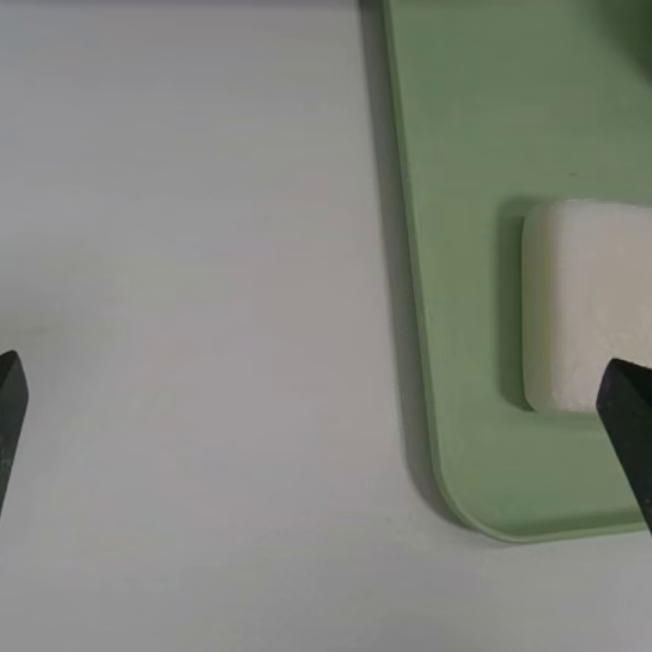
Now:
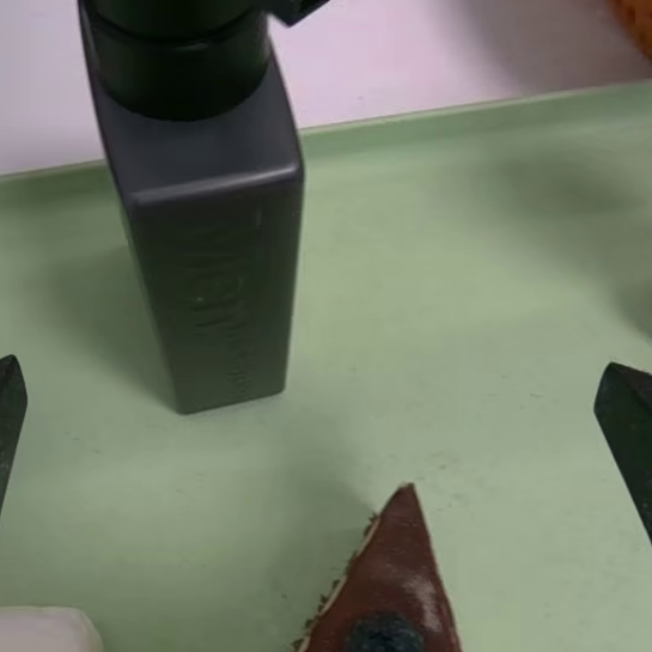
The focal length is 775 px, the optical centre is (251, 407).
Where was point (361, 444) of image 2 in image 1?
out of view
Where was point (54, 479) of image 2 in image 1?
[604, 135]
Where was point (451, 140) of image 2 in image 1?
out of view
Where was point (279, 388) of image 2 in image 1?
out of view
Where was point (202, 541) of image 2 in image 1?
out of view
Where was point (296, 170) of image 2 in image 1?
out of view
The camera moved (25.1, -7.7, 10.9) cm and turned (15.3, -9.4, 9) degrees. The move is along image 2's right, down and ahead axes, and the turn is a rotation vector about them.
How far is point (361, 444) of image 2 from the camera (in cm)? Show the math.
Same point in image 1: out of view, so can't triangulate
Depth ≈ 22.2 cm
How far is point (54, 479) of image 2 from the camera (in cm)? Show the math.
Same point in image 1: (604, 135)
Lens distortion: small
Corrected for the turn = (604, 135) rotated by (-15.3, 9.4, -9) degrees = (707, 277)
Shift in x = 707 - 54 = 653 px
Pixels from centre = 707 - 251 = 456 px
Depth = (focal length × move right - pixels from centre × move ahead) / shift = (775 × 25.1 - 456 × 10.9) / 653 = (19452.5 - 4970.4) / 653 = 14482.1 / 653 = 22.2 cm
